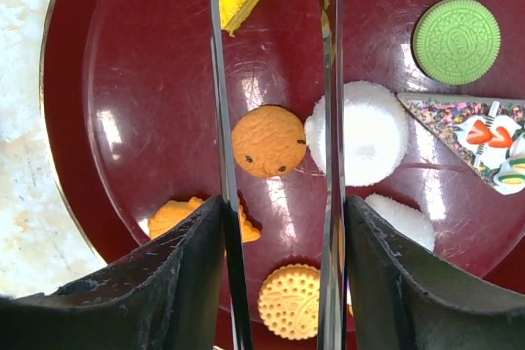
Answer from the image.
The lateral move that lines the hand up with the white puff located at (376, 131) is 4.4 cm to the right.
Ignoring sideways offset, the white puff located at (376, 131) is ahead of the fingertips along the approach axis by 6.3 cm.
